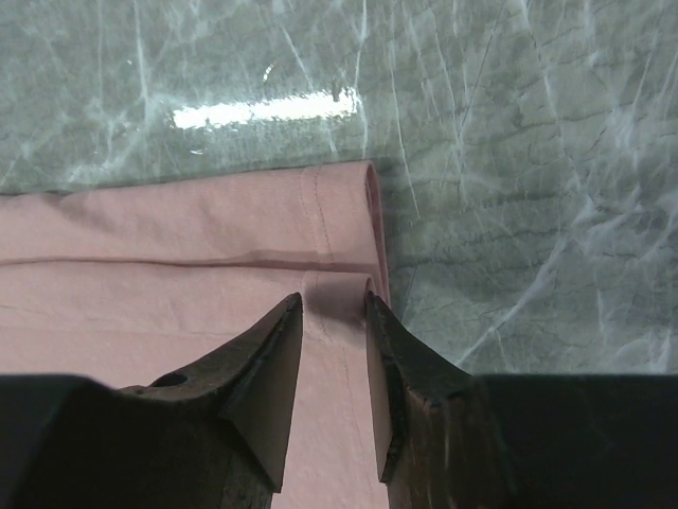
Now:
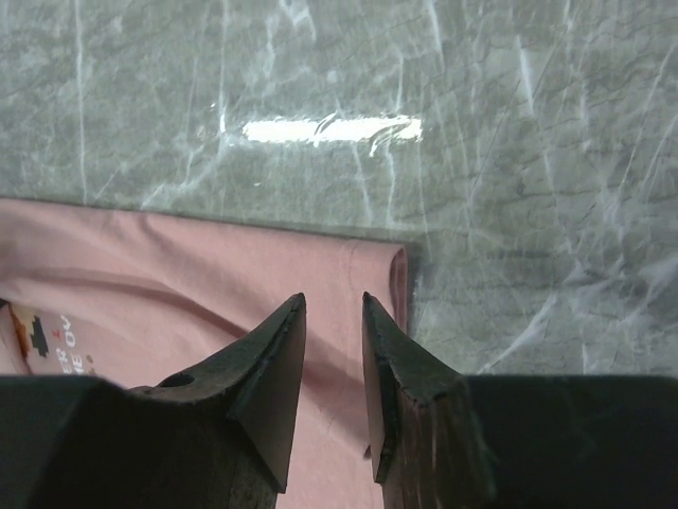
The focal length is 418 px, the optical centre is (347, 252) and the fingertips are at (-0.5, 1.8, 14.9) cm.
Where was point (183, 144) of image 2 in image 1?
[99, 113]
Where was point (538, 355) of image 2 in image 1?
[548, 310]
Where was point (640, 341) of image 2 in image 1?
[660, 279]
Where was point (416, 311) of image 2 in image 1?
[406, 278]
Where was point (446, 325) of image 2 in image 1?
[441, 289]
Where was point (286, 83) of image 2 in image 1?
[221, 20]
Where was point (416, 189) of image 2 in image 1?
[395, 134]
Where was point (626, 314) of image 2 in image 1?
[645, 250]
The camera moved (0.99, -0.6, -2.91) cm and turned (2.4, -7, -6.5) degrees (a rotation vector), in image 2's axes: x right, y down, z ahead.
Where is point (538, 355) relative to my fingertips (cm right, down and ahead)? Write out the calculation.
Match in image 1: (548, 310)
Lens distortion: small
Corrected for the turn = (548, 310) rotated by (-2.4, 7, 6.5) degrees = (607, 360)
Shift in x = 607 - 538 = 69 px
Pixels from centre = 607 - 347 = 260 px
Depth = (focal length * move right - pixels from centre * move ahead) / shift = (418 * 0.99 - 260 * (-2.91)) / 69 = (413.82 - (-756.6)) / 69 = 1170.42 / 69 = 17.0 cm
Right of the camera = (x - centre x) * depth / focal length = (538 - 347) * 17.0 / 418 = 7.8 cm
Down from the camera = (y - centre y) * depth / focal length = (355 - 252) * 17.0 / 418 = 4.2 cm
From the fingertips = (right, down, depth) - fingertips = (7.8, 4.2, 17.0) - (-0.5, 1.8, 14.9) = (8.3, 2.4, 2.1) cm
Between the fingers? no
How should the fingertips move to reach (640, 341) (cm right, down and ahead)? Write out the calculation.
Match in image 1: (660, 279)
Lens distortion: small
Corrected for the turn = (660, 279) rotated by (-2.4, 7, 6.5) degrees = (743, 343)
Shift in x = 743 - 640 = 103 px
Pixels from centre = 743 - 347 = 396 px
Depth = (focal length * move right - pixels from centre * move ahead) / shift = (418 * 0.99 - 396 * (-2.91)) / 103 = (413.82 - (-1152.36)) / 103 = 1566.18 / 103 = 15.2 cm
Right of the camera = (x - centre x) * depth / focal length = (640 - 347) * 15.2 / 418 = 10.7 cm
Down from the camera = (y - centre y) * depth / focal length = (341 - 252) * 15.2 / 418 = 3.2 cm
From the fingertips = (right, down, depth) - fingertips = (10.7, 3.2, 15.2) - (-0.5, 1.8, 14.9) = (11.2, 1.4, 0.3) cm
Between the fingers? no
